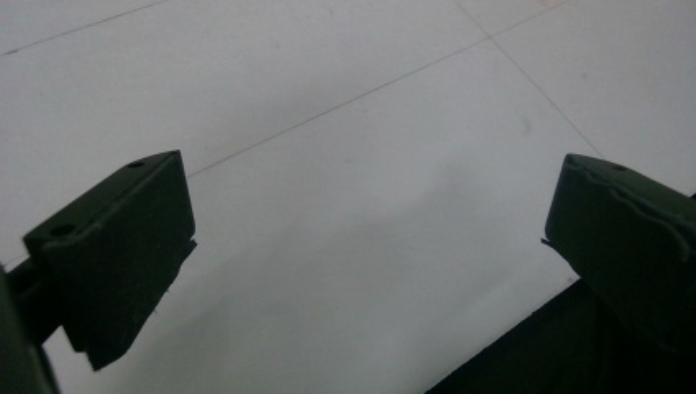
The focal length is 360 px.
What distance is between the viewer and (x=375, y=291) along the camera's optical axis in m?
0.124

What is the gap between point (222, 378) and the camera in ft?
0.363

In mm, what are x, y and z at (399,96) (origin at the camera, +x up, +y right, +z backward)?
(45, 23, -157)

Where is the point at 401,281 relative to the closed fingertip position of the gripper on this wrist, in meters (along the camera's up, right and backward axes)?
(-0.035, 0.014, -0.019)

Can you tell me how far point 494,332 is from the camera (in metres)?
0.122

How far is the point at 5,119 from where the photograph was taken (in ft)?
0.455

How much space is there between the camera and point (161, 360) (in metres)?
0.111

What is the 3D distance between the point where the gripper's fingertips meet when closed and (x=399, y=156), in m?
0.043

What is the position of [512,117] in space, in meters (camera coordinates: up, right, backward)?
(0.035, 0.073, -0.157)

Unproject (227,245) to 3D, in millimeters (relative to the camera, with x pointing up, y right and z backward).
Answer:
(-17, -43, -127)

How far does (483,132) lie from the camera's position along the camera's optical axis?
15.3 centimetres

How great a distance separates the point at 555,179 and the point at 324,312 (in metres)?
0.108

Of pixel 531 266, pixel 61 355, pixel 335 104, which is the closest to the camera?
pixel 61 355

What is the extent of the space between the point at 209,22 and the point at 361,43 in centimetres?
7.2

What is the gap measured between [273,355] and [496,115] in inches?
5.19

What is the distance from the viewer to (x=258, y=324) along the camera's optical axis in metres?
0.118

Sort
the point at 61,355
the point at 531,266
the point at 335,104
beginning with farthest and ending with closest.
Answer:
the point at 335,104 → the point at 531,266 → the point at 61,355

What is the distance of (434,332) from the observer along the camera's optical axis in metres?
0.121

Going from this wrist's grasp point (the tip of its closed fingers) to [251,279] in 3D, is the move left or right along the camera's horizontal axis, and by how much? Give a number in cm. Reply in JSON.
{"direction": "left", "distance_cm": 3.8}

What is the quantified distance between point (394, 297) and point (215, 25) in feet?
0.476

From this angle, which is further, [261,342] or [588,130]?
[588,130]

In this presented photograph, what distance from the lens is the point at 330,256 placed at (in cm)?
12.8

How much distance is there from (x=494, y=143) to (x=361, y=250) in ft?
0.244

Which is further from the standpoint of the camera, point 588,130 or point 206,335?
point 588,130

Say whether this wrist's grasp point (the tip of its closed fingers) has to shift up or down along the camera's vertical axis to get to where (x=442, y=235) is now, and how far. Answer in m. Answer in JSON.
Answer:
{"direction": "down", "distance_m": 0.019}

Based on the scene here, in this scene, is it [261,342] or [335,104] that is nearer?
[261,342]

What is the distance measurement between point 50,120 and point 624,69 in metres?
0.257
